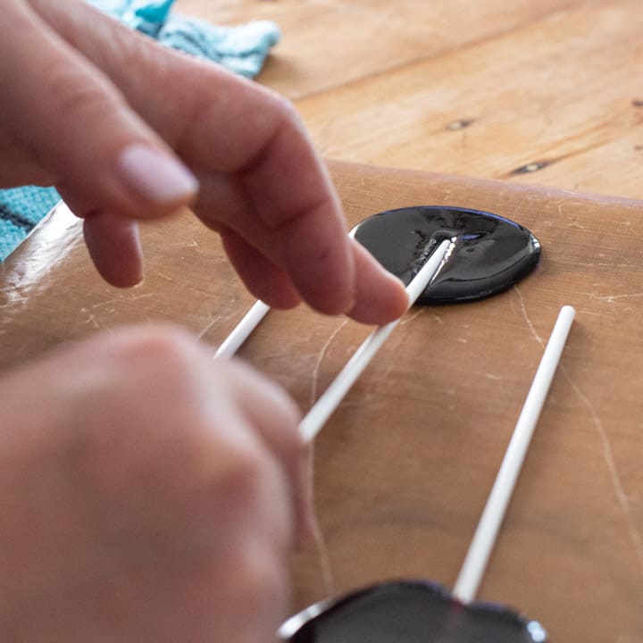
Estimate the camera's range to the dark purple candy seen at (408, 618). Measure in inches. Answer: 11.3 inches
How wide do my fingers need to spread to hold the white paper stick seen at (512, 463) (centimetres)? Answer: 0.4 centimetres
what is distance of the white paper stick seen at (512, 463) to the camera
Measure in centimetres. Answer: 32.2 centimetres
